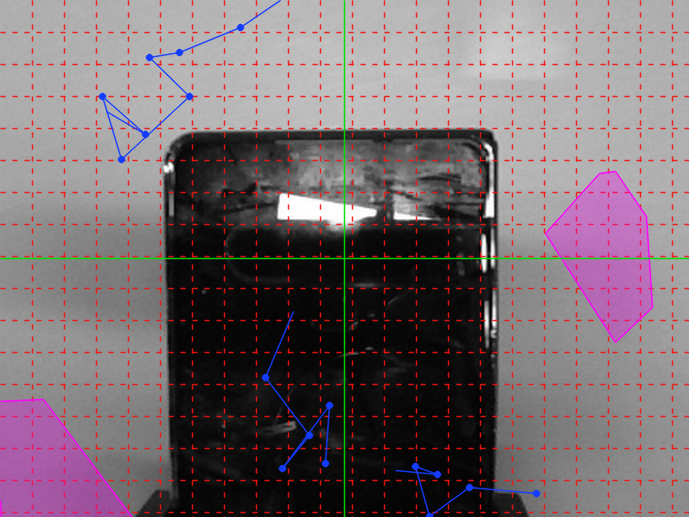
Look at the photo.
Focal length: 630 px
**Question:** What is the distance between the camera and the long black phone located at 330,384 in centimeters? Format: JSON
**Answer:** {"estimate_cm": 13.1}

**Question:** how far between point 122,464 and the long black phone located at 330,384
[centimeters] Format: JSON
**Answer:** {"estimate_cm": 9.7}

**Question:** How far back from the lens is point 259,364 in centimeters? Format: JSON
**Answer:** {"estimate_cm": 13.2}

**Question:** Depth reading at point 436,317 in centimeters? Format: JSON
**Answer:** {"estimate_cm": 12.8}

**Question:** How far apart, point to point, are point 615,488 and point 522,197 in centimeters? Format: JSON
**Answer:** {"estimate_cm": 9.7}

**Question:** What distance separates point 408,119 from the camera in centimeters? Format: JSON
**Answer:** {"estimate_cm": 17.8}

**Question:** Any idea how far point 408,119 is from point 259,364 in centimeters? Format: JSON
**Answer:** {"estimate_cm": 8.5}

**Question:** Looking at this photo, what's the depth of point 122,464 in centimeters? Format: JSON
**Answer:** {"estimate_cm": 19.3}

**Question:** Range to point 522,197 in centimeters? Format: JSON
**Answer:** {"estimate_cm": 18.0}

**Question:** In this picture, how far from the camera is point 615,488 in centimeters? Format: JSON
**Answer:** {"estimate_cm": 19.2}

